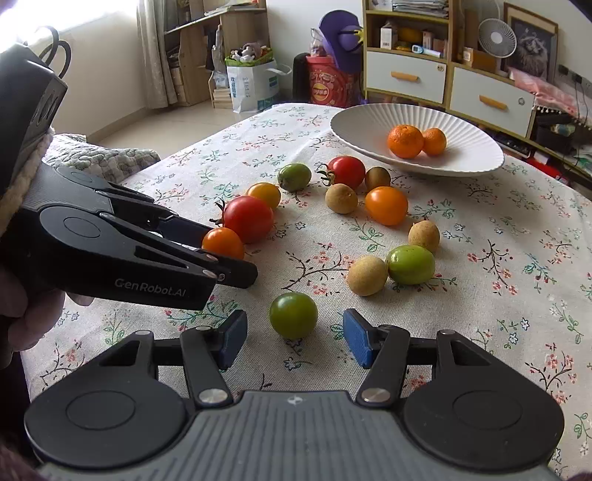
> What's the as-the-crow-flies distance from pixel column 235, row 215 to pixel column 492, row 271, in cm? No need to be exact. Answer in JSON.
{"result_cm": 21}
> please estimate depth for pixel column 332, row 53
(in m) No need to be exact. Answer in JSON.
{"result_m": 1.07}
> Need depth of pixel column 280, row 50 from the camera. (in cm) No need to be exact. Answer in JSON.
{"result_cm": 143}
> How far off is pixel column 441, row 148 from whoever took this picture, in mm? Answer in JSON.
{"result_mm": 279}
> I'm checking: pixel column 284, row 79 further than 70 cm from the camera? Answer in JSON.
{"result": true}
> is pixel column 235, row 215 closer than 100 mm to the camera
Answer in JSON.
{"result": false}
